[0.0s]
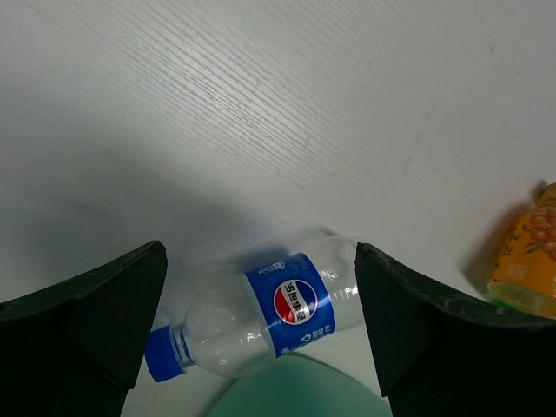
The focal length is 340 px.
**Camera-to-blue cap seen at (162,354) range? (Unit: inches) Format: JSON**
{"estimate_in": 8.0}

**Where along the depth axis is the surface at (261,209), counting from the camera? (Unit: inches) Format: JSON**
{"estimate_in": 9.3}

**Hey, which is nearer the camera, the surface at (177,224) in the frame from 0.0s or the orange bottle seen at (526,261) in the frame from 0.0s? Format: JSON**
{"estimate": "surface at (177,224) in the frame from 0.0s"}

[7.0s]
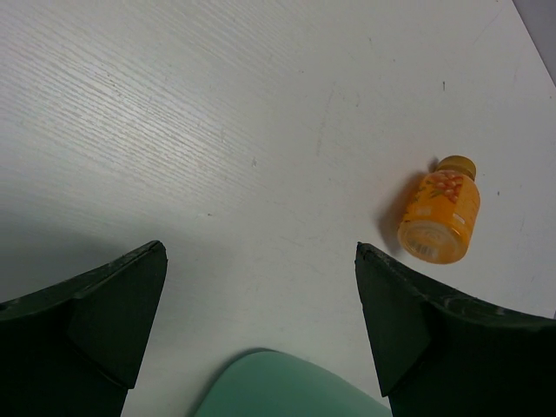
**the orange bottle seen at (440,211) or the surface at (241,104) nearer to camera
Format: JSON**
{"estimate": "surface at (241,104)"}

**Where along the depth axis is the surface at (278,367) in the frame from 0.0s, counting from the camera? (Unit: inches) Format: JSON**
{"estimate_in": 10.3}

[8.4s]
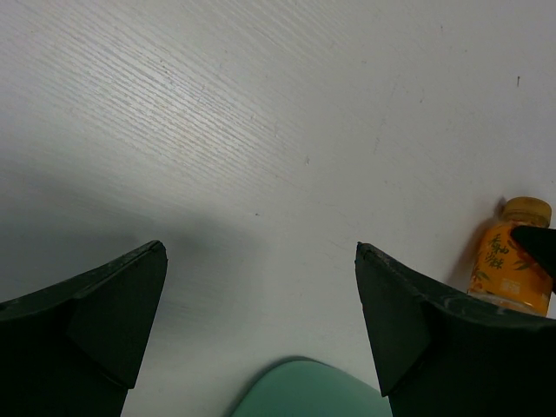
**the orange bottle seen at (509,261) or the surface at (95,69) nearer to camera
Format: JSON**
{"estimate": "surface at (95,69)"}

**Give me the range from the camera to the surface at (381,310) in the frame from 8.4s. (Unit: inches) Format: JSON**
{"estimate_in": 4.5}

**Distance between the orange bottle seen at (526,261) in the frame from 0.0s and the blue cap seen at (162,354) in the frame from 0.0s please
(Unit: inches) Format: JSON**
{"estimate_in": 11.4}

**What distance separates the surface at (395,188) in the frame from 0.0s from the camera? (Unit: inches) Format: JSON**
{"estimate_in": 10.6}

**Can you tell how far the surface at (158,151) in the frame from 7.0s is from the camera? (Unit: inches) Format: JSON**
{"estimate_in": 8.5}

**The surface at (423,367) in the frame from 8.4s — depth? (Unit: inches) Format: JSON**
{"estimate_in": 3.3}

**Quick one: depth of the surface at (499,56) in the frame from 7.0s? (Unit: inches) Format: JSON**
{"estimate_in": 17.1}

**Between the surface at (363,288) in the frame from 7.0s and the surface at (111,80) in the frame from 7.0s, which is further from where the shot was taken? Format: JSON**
{"estimate": "surface at (111,80) in the frame from 7.0s"}

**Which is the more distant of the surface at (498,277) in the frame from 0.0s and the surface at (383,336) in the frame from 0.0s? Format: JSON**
{"estimate": "surface at (498,277) in the frame from 0.0s"}

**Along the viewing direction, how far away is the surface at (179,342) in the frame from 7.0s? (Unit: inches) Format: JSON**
{"estimate_in": 9.5}

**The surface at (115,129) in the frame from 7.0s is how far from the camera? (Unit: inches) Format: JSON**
{"estimate_in": 7.9}

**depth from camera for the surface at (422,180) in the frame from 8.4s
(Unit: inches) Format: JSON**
{"estimate_in": 11.6}

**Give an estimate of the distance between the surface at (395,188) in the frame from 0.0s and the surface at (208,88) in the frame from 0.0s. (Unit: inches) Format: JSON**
{"estimate_in": 6.3}

